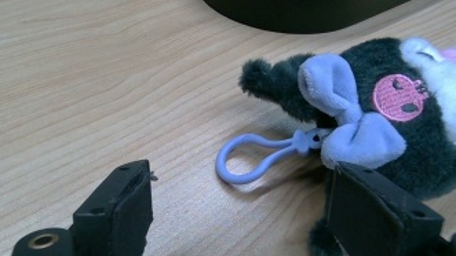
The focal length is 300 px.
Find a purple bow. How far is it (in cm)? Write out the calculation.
Pixel: (364, 143)
Edges: (300, 66), (375, 167)
Span in pixels = sqrt((375 - 300)^2 + (167 - 66)^2) = 126 px
Real span: about 4.6 cm
Depth = focal length * real span / span in pixels = 300 * 4.6 / 126 = 11.0 cm
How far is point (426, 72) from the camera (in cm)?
11.5
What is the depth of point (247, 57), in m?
0.197
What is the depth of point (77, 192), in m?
0.137
